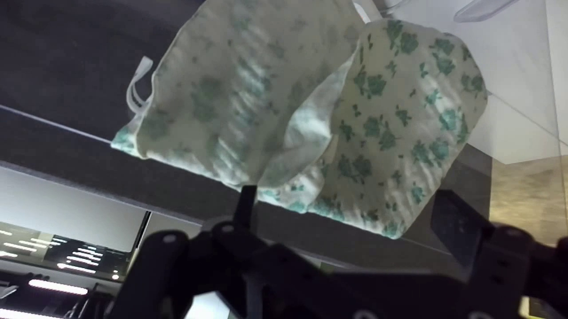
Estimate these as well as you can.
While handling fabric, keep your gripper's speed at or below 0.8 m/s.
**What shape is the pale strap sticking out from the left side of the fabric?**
It is a curved loop.

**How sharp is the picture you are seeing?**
Somewhat soft and blurry

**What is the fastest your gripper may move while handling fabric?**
Your gripper may move at up to 0.8 m/s.

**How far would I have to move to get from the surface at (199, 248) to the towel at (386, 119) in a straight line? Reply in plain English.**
About 169 millimetres.

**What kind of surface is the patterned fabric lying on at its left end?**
Its left end is lying on a dark surface.

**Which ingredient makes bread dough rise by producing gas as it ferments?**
Yeast

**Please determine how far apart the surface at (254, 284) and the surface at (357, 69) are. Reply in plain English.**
About 175 millimetres.

